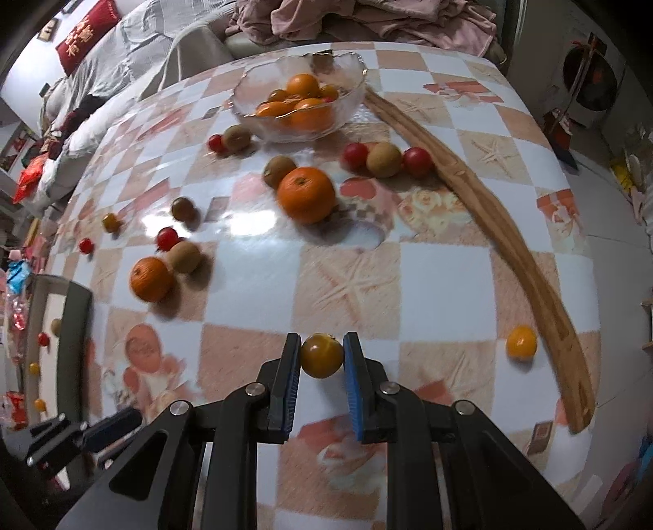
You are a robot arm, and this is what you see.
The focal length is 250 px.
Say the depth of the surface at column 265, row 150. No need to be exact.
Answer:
~21 centimetres
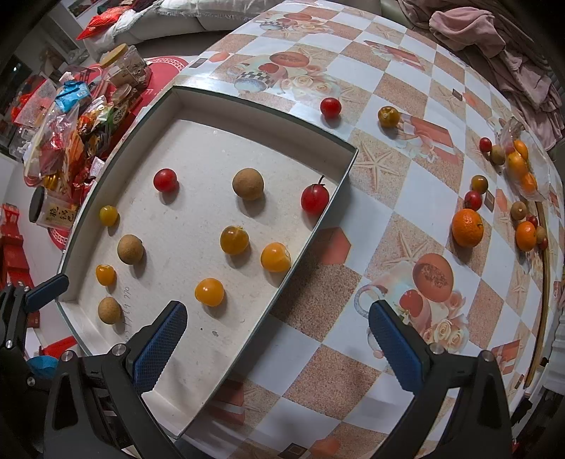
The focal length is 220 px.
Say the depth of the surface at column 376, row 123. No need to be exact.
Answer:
~18 centimetres
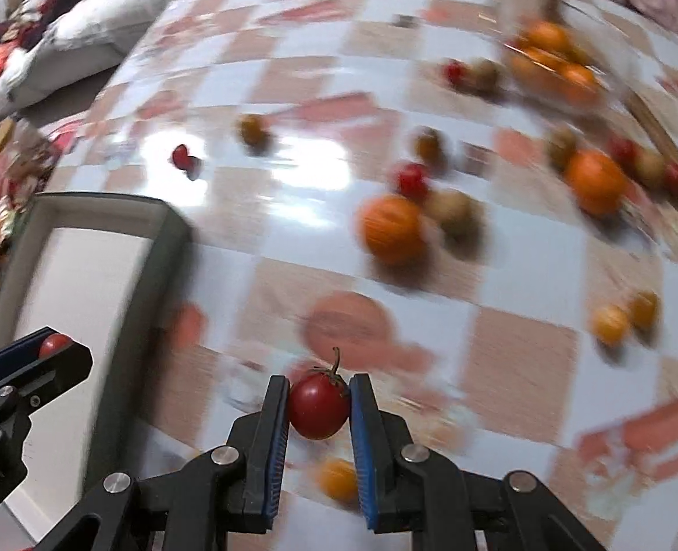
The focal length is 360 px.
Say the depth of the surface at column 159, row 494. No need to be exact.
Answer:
~6 centimetres
